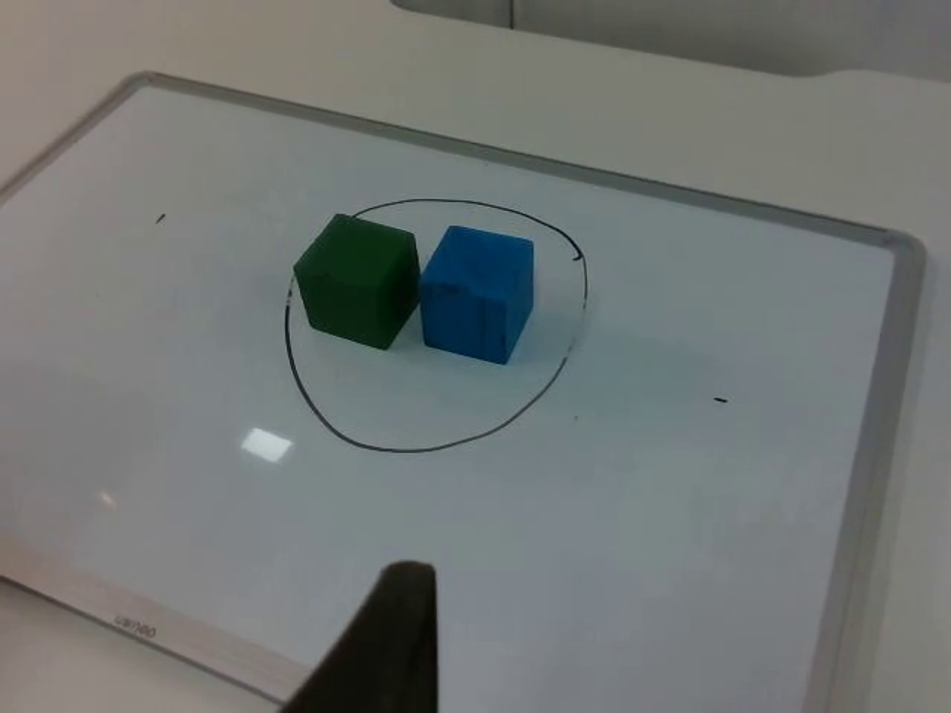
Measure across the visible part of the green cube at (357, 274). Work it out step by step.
Actual size ≈ 6.7 cm
Opposite edges: (341, 336), (372, 223)
Size in pixels = √((372 - 341)² + (336 - 223)²) = 117 px
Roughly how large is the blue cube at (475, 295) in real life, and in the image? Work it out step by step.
Actual size ≈ 6.8 cm
Opposite edges: (464, 353), (488, 232)
Size in pixels = √((488 - 464)² + (353 - 232)²) = 123 px
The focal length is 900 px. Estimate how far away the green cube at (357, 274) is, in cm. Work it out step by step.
Depth = focal length · actual size / size in pixels = 900 · 6.7 / 117 = 51.5 cm
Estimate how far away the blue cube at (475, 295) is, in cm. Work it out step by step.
Depth = focal length · actual size / size in pixels = 900 · 6.8 / 123 = 49.8 cm
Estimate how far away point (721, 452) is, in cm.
46.3
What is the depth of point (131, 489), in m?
0.462
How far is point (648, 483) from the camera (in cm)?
45.2
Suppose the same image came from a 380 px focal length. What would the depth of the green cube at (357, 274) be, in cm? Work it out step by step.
Depth = focal length · actual size / size in pixels = 380 · 6.7 / 117 = 21.8 cm
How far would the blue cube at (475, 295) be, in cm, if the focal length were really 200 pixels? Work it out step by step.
Depth = focal length · actual size / size in pixels = 200 · 6.8 / 123 = 11.1 cm
